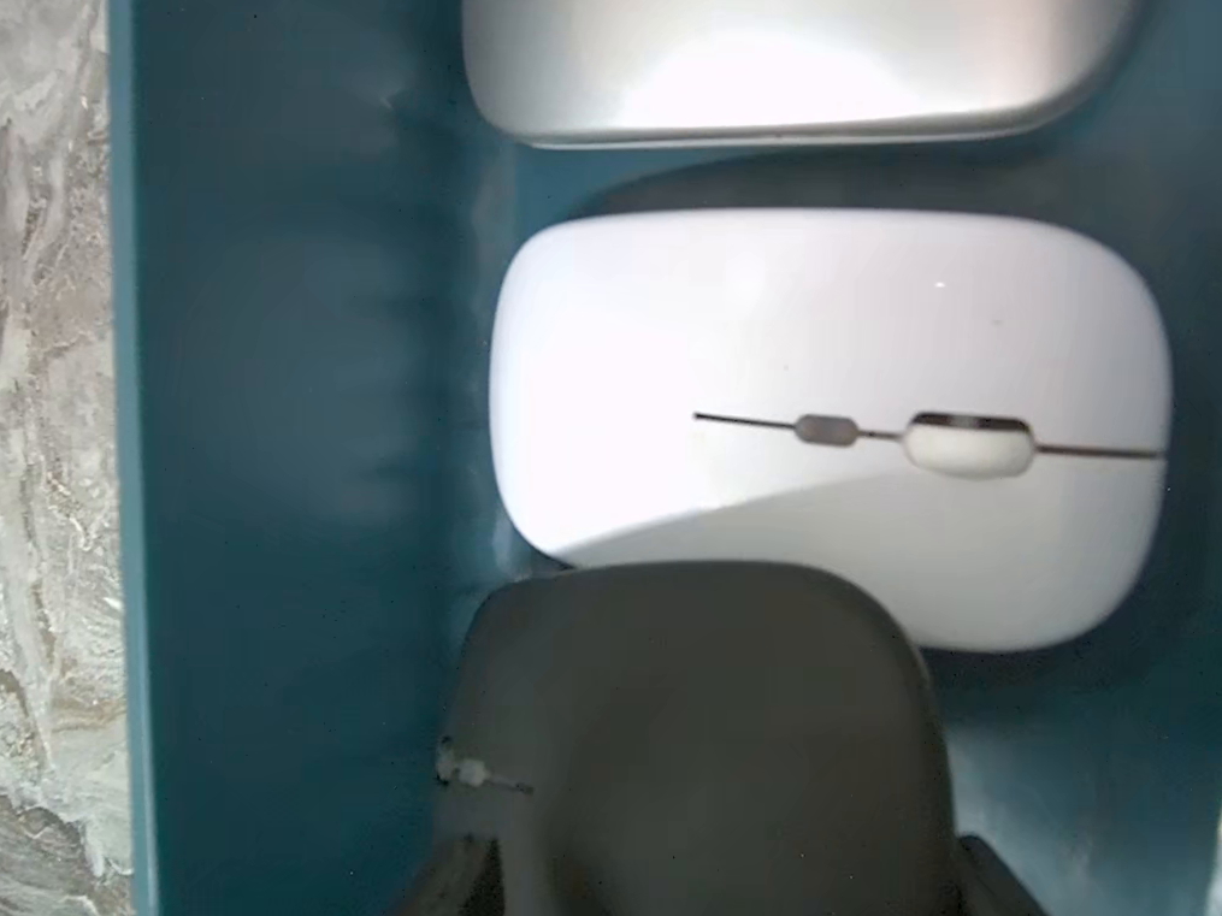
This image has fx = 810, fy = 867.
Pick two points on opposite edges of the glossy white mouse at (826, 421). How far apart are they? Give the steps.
Real span ≈ 10.3 cm
Opposite edges: (490, 398), (1166, 446)
Span in the image = √((1166 − 490)² + (446 − 398)²) = 678 px
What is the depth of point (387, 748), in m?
0.15
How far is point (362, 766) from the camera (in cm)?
14.3
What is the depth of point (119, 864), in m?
0.23
